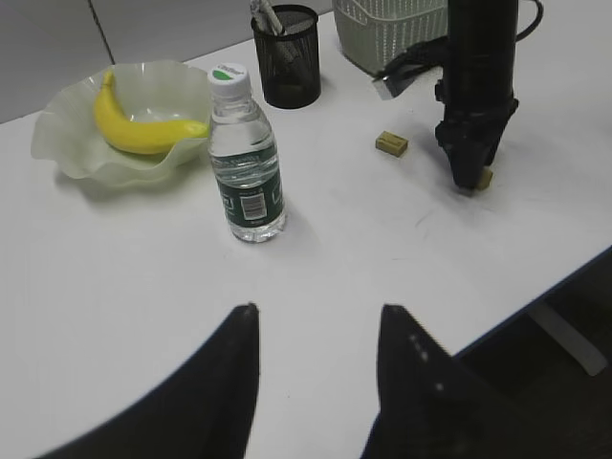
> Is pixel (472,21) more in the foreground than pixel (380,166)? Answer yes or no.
yes
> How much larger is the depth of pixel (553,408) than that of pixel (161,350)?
I'd say 59.6 centimeters.
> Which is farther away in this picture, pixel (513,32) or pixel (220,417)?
It would be pixel (513,32).
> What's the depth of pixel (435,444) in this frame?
Close to 7.1 centimeters.
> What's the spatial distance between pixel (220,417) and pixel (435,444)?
My estimate is 3.5 centimeters.
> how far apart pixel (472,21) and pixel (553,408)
It's about 90.8 centimeters.
